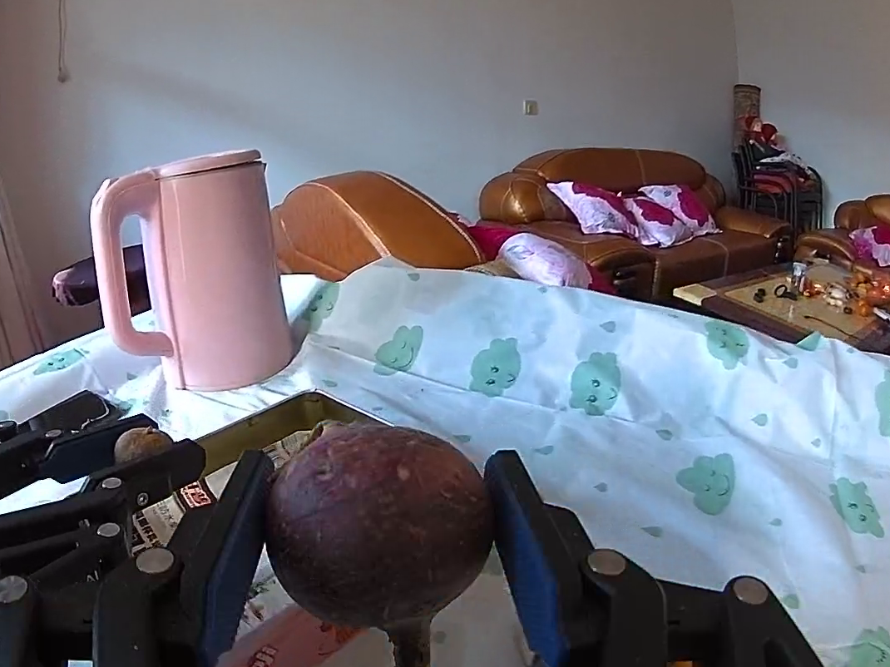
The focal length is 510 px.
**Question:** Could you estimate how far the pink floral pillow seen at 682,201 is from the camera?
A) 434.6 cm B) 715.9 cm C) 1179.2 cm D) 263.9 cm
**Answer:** D)

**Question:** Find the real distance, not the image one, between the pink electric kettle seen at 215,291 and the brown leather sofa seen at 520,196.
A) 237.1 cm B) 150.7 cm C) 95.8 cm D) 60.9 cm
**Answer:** A)

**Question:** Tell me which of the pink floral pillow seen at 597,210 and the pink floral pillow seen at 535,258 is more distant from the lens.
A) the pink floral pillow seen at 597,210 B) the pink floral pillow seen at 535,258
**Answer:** A)

